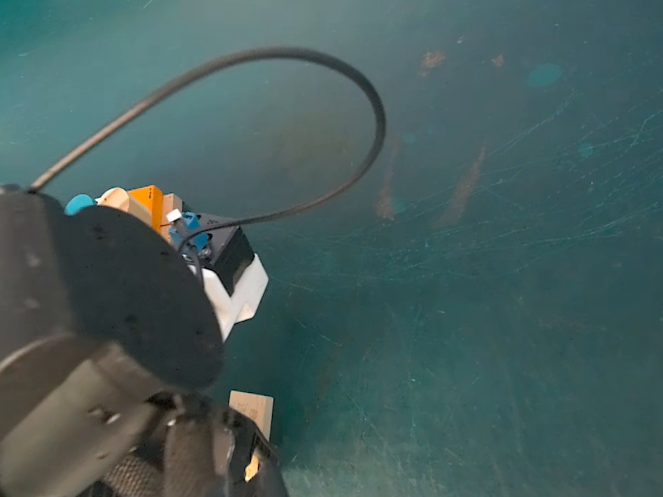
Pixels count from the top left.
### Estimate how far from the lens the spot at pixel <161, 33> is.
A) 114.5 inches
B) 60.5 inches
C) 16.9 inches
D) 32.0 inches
C)

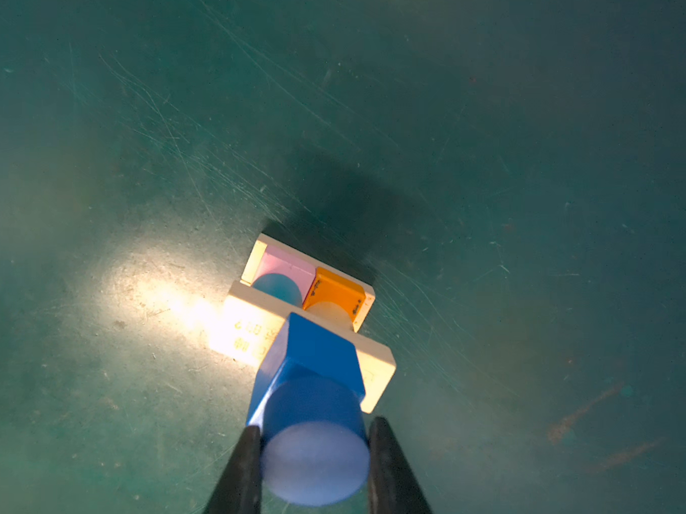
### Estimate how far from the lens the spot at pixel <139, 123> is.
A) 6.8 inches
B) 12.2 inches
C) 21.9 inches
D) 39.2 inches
A)

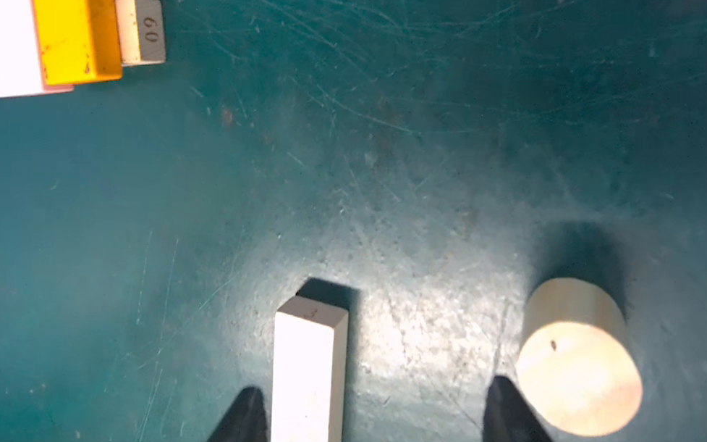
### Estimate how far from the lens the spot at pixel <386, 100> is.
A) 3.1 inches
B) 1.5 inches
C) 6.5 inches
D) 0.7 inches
C)

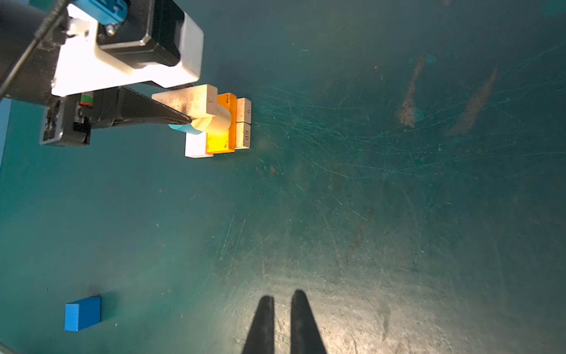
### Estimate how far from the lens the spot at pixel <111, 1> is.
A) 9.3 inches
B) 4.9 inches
B)

